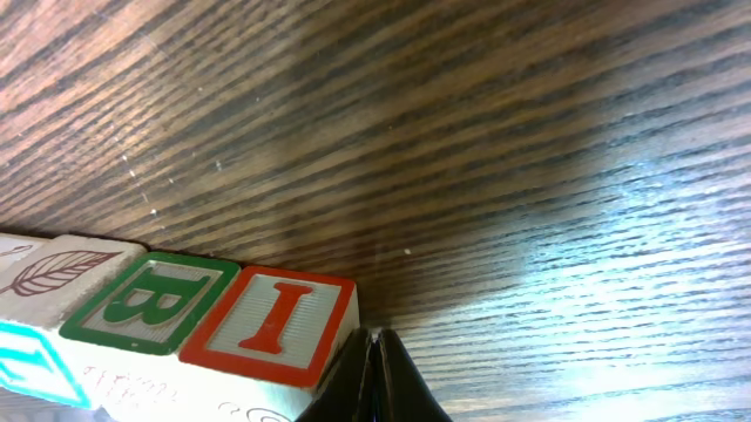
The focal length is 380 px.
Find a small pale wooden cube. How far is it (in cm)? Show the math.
Pixel: (51, 280)
Edge pixels: (30, 393), (80, 237)
Span in pixels = sqrt((80 - 30)^2 + (393 - 237)^2) = 164 px
True span: about 4.5 cm
Depth = focal length * true span / span in pixels = 380 * 4.5 / 164 = 10.4 cm
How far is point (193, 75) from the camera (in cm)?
7.3
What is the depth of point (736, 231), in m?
0.063
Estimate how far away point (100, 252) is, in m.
0.103
